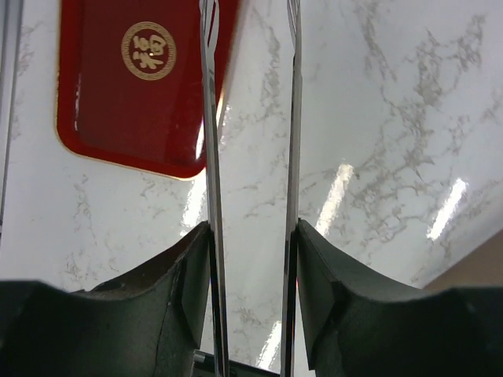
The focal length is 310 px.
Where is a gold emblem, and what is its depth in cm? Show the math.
Position in the image: (149, 47)
Endpoints: (148, 22), (148, 80)
Apparent span = 80 − 22 = 58 px
Real span ≈ 5.5 cm
Distance = focal length × real span / apparent span = 310 × 5.5 / 58 = 29.4 cm
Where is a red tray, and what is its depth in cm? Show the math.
Position in the image: (130, 88)
Endpoints: (58, 89), (201, 89)
Apparent span = 201 − 58 = 143 px
Real span ≈ 14.5 cm
Distance = focal length × real span / apparent span = 310 × 14.5 / 143 = 31.4 cm
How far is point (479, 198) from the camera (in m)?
0.343
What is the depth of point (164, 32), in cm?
30.6
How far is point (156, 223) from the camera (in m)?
0.368
